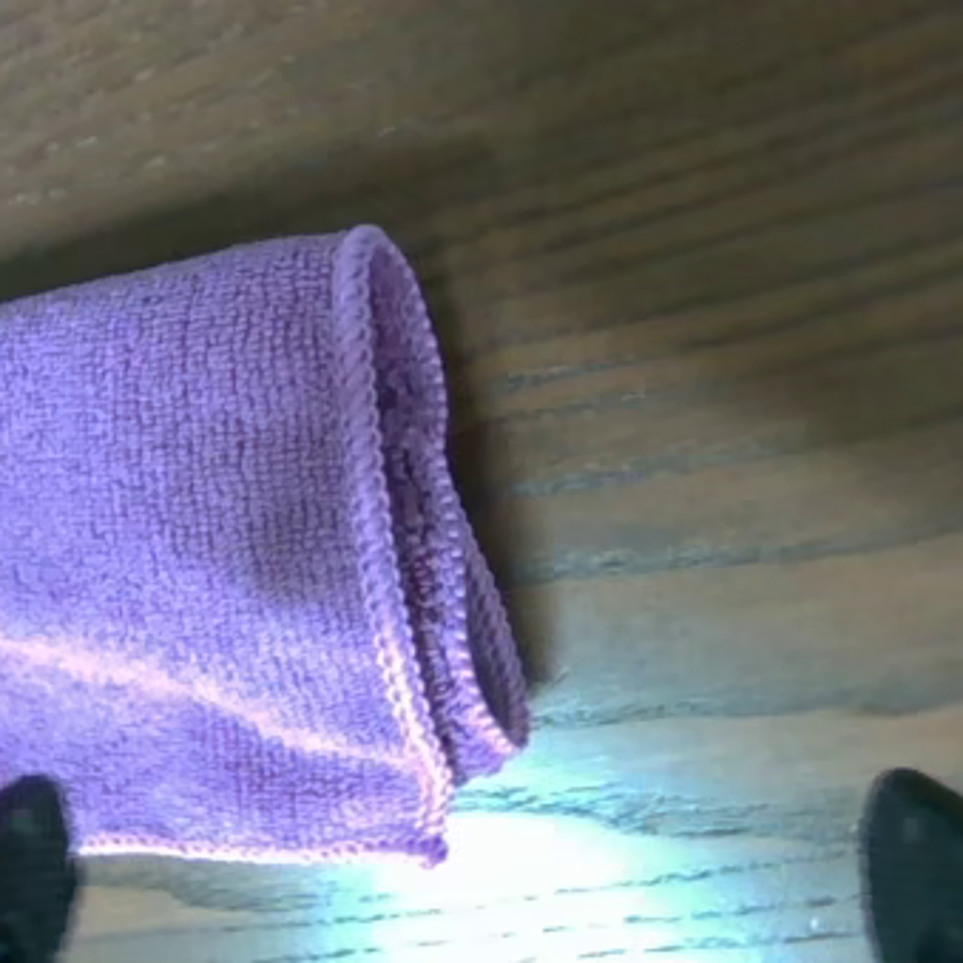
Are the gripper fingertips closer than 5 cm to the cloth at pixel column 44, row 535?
no

